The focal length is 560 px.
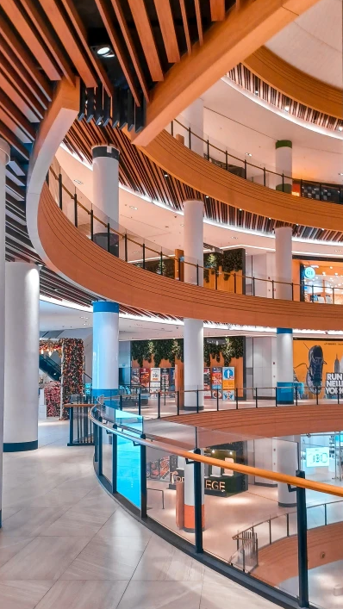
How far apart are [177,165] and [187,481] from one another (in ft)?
38.5

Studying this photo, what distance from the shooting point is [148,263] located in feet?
45.9

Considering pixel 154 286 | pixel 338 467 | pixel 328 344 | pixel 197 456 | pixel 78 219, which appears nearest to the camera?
pixel 197 456

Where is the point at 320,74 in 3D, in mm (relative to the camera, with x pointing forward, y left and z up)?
(20037, -5237, 8088)

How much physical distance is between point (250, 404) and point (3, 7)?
15.9 metres

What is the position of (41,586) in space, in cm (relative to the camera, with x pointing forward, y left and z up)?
(351, 82, -179)

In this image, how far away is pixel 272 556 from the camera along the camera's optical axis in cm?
433

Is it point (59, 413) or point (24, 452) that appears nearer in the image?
point (24, 452)

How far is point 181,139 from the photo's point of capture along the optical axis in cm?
1578

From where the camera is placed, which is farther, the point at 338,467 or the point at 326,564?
the point at 326,564

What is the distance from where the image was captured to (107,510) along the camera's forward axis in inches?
212

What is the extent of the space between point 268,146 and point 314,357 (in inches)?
412

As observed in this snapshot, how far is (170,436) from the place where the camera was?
178 inches

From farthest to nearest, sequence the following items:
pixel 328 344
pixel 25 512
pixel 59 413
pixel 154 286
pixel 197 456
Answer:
pixel 328 344
pixel 59 413
pixel 154 286
pixel 25 512
pixel 197 456

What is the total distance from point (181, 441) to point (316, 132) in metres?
19.0

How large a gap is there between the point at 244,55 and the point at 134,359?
28.3 meters

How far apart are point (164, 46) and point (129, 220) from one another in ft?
56.2

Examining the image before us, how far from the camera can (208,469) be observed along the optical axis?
4.13 meters

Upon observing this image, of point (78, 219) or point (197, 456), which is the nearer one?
point (197, 456)

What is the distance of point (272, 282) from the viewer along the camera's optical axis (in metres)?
19.5

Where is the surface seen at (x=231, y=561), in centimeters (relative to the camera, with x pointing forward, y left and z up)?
(388, -42, -181)

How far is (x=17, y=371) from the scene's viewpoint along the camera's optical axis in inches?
430

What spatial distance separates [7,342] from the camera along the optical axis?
35.5 feet
